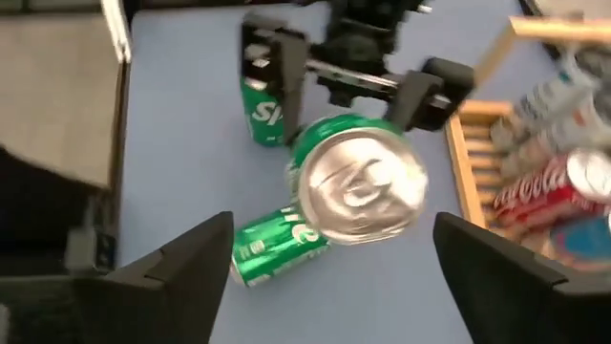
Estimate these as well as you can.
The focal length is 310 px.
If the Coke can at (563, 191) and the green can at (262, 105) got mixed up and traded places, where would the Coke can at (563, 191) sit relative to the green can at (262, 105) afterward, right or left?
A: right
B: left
B
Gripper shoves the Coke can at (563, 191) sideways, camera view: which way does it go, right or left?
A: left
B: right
B
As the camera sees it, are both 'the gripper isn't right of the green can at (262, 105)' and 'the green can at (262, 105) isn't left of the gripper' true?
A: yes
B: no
B
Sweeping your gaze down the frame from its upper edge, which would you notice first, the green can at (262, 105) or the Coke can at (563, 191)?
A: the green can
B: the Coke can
A
